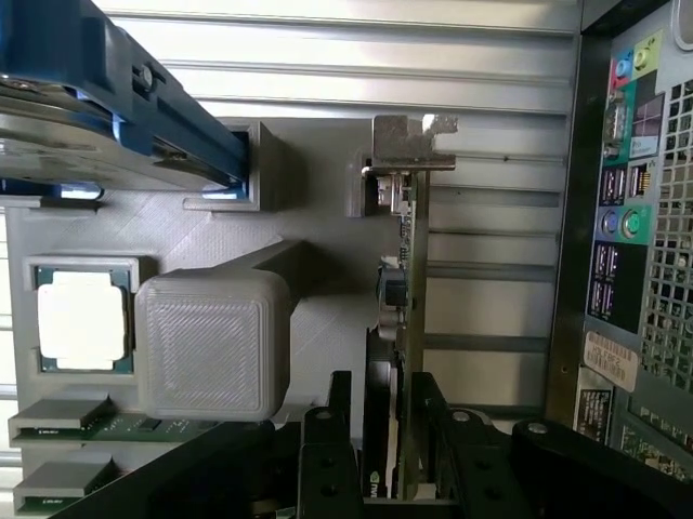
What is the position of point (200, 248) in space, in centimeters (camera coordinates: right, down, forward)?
(-7.4, -0.8, 21.9)

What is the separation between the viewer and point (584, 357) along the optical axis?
21.1 cm

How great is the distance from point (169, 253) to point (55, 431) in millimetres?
102

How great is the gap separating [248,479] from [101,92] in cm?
8.3

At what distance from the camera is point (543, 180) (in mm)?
222

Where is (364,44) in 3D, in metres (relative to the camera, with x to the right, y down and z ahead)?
(0.009, -0.112, 0.216)

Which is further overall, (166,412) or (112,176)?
(112,176)

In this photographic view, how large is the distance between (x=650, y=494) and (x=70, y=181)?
22.2 centimetres

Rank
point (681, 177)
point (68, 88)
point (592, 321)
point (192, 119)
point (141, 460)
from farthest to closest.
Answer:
point (141, 460) → point (592, 321) → point (681, 177) → point (192, 119) → point (68, 88)

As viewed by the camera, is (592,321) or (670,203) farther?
(592,321)

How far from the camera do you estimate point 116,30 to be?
74mm

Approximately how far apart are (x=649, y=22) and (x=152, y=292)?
0.707 feet

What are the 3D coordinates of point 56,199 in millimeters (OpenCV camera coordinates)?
(-135, -30, 197)

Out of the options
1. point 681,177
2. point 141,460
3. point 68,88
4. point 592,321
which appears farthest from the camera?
point 141,460

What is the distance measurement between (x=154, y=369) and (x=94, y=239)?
169mm

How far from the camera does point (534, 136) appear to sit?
0.720 feet

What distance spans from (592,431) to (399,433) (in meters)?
0.132

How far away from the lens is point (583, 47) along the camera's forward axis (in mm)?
197

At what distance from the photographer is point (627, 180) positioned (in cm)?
18.3

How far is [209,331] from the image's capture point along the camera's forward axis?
0.080 metres

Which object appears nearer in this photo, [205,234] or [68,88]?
[68,88]

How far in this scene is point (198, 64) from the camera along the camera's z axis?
217 mm

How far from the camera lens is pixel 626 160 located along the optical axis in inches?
7.26
